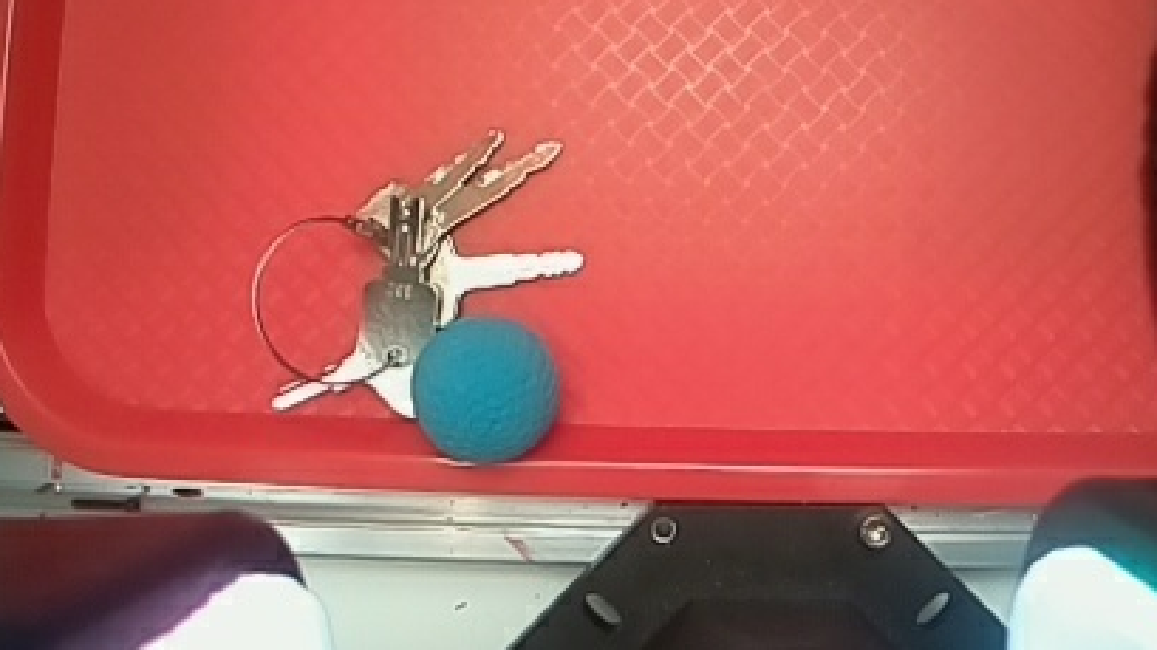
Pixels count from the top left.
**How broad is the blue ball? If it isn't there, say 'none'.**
Just about 1.7 inches.

